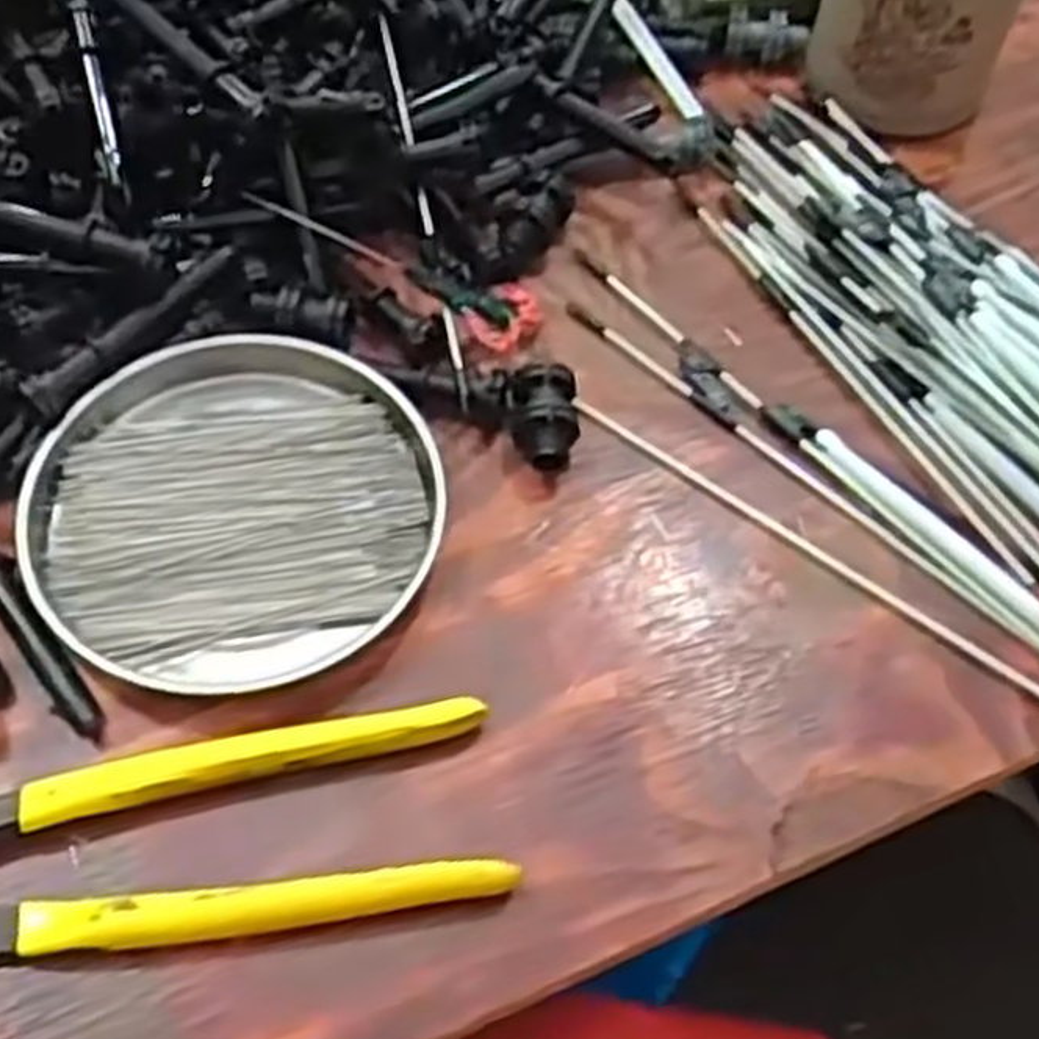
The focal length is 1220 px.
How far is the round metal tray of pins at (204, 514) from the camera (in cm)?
41.1
